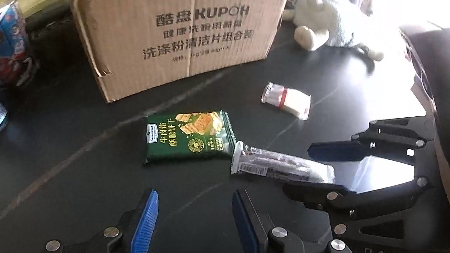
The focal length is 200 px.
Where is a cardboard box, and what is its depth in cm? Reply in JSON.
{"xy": [177, 16], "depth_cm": 16.2}
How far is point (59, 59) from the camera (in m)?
0.256
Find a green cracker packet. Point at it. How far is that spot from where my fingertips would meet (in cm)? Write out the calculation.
Where the fingertips would meet: at (194, 195), depth ≈ 13.1 cm
Green cracker packet: at (187, 137), depth ≈ 18.9 cm
Forward = object depth - fingertip depth = 18.9 - 13.1 = 5.8 cm
Right of the fingertips ≈ -0.6 cm
Down from the fingertips ≈ -3.9 cm
Distance = √(forward² + right² + down²) = √(5.8² + (-0.6)² + (-3.9)²) = 7.0 cm
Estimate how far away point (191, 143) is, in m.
0.186
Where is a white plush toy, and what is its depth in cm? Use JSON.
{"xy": [327, 19], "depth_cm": 28.6}
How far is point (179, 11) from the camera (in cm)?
15.8
